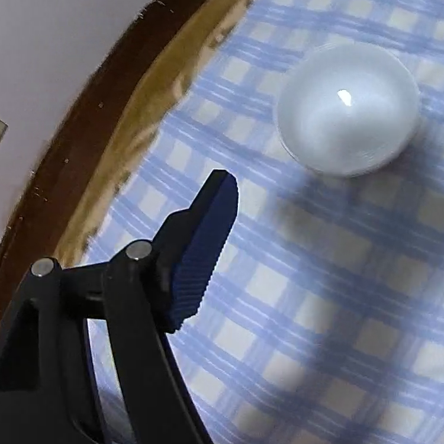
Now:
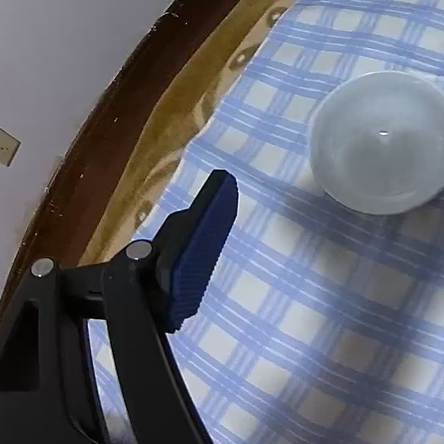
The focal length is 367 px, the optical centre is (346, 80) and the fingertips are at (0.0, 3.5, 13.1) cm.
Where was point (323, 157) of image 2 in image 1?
[289, 124]
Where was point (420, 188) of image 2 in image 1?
[377, 151]
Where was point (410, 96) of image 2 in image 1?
[373, 69]
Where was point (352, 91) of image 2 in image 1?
[319, 64]
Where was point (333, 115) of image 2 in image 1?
[300, 86]
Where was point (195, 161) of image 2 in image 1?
[172, 131]
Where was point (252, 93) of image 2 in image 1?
[228, 69]
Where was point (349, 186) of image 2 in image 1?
[311, 149]
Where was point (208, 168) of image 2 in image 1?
[184, 138]
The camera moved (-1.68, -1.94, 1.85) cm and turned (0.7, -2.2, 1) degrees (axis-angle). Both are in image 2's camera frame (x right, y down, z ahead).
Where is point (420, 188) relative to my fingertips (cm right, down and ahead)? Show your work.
Same point in image 1: (377, 151)
Lens distortion: too large to triangulate
Depth ≈ 24.3 cm
Right of the camera ≈ 5.1 cm
Down from the camera ≈ 7.5 cm
Offset = (right, down, depth) - fingertips = (5.1, 7.5, 24.3) - (0.0, 3.5, 13.1) = (5.1, 4.0, 11.2) cm
Would the fingertips close on that exact spot? no
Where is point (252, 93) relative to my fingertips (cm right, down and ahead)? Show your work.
Same point in image 1: (228, 69)
Lens distortion: too large to triangulate
Depth ≈ 37.2 cm
Right of the camera ≈ -9.8 cm
Down from the camera ≈ 1.4 cm
Offset = (right, down, depth) - fingertips = (-9.8, 1.4, 37.2) - (0.0, 3.5, 13.1) = (-9.8, -2.1, 24.1) cm
Would the fingertips close on that exact spot? no
